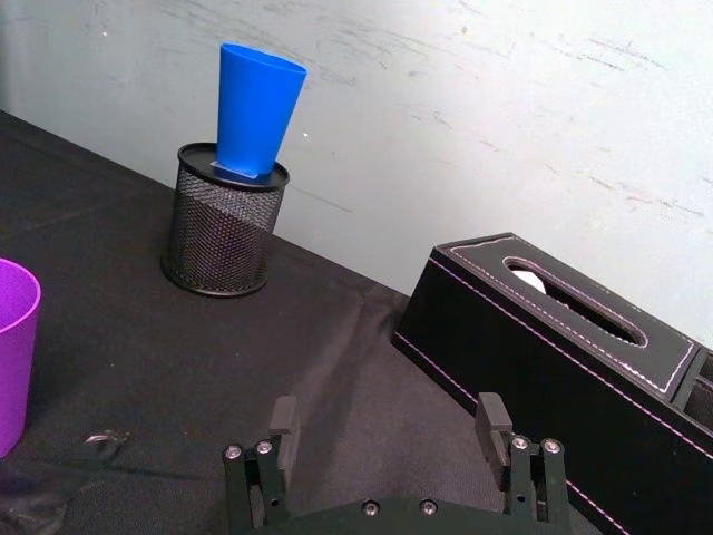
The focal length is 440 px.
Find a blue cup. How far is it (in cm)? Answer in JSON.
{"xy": [261, 84], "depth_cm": 29.6}
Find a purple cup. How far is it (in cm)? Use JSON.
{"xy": [18, 283], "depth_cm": 19.2}
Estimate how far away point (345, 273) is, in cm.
43.9
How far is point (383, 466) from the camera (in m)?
0.260
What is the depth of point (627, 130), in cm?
54.3
